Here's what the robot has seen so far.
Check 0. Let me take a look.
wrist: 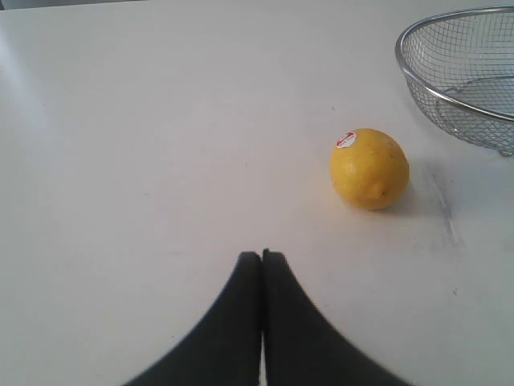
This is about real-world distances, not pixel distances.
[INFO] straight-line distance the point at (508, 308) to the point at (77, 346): 9.9 inches
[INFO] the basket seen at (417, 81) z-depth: 12.4 inches
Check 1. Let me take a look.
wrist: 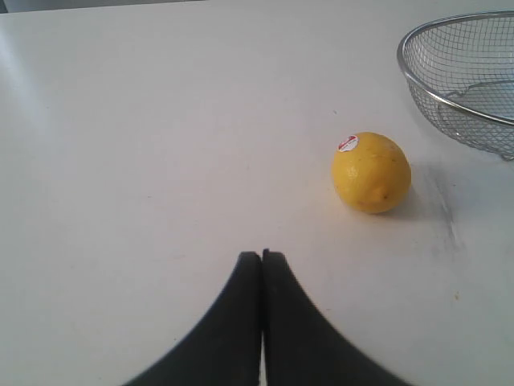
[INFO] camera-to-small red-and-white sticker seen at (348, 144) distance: 11.3 inches
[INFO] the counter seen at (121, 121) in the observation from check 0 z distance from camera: 15.5 inches
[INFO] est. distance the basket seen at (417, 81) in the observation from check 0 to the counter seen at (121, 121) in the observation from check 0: 10.8 inches
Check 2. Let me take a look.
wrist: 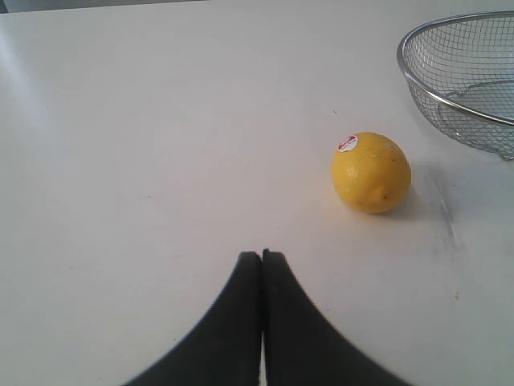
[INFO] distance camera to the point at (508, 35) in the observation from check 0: 16.7 inches
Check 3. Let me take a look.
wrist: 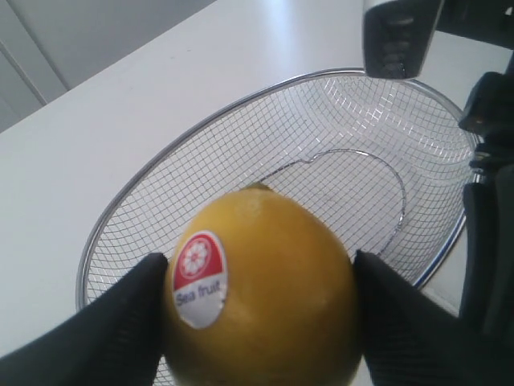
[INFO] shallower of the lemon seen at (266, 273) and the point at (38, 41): The lemon seen at (266, 273)
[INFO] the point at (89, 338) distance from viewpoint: 2.9 inches
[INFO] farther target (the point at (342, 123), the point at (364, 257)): The point at (342, 123)
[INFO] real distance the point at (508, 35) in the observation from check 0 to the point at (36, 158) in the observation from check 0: 19.1 inches
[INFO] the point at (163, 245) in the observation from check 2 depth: 11.0 inches
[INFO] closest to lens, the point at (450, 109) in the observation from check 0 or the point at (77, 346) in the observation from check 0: The point at (77, 346) in the observation from check 0
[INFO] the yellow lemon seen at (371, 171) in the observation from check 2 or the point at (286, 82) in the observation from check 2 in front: The yellow lemon seen at (371, 171) in the observation from check 2
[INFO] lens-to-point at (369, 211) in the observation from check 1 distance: 11.2 inches
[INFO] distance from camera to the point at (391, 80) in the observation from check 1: 17.6 inches
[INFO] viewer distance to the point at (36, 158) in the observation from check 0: 13.7 inches
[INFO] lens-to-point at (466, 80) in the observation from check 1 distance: 16.8 inches
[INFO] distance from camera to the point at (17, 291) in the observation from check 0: 9.9 inches
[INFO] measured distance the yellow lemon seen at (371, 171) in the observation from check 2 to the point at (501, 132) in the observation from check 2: 4.4 inches
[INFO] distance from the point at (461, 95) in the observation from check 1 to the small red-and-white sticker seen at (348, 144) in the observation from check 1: 8.0 inches
